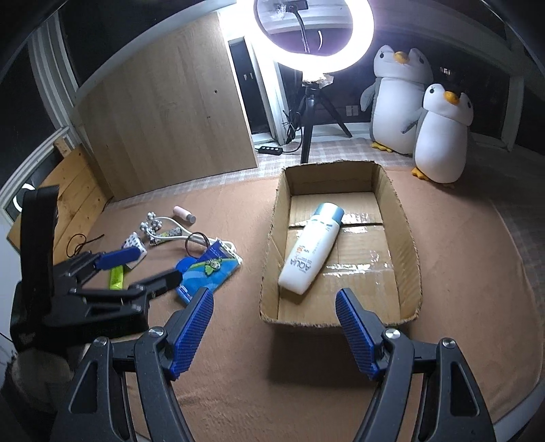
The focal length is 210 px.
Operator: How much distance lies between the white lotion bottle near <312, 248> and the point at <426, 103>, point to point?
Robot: 35.2 centimeters.
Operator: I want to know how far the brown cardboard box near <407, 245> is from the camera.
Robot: 21.9 centimeters.
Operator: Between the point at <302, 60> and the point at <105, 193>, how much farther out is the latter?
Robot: 32.3 centimeters.
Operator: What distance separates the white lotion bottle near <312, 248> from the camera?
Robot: 27.1 centimeters.
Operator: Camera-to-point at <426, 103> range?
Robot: 25.2 centimeters.
